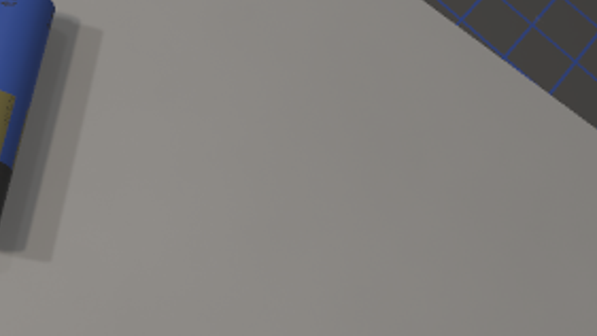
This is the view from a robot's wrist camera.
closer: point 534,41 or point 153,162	point 153,162
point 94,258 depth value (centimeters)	18
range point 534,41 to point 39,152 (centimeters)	16
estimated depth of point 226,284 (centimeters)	19
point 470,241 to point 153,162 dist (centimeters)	9
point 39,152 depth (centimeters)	19
